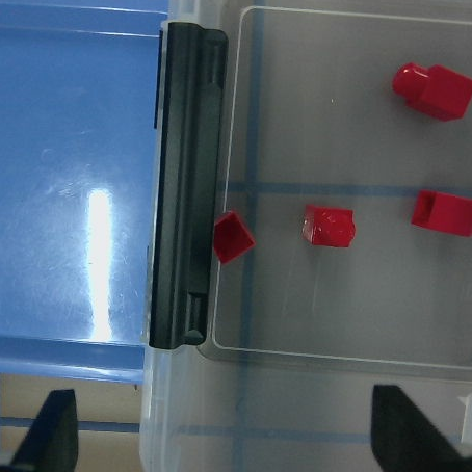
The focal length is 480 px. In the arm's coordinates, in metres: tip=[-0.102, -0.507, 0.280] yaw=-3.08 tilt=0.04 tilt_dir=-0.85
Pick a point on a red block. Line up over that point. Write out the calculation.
Red block: at (436, 92)
Going straight down, the gripper lands at: (211, 307)
Error right in the picture ~ 0.183 m
Error up in the picture ~ 0.140 m
Picture right, in the arm's axes = (cos(yaw), sin(yaw)) = (cos(-3.08), sin(-3.08)) = (-0.998, -0.062)
Picture up, in the arm's axes = (-sin(yaw), cos(yaw)) = (0.062, -0.998)
Move = error right * picture right + error up * picture up = 0.183 * (-0.998, -0.062) + 0.140 * (0.062, -0.998) = (-0.174, -0.151) m
New position = tip + move = (-0.102, -0.507) + (-0.174, -0.151) = (-0.276, -0.658) m
Length of the move = sqrt((-0.174)**2 + (-0.151)**2) = 0.230 m
Lined up before the move (within 0.02 m)? 0.230 >= 0.02, so no
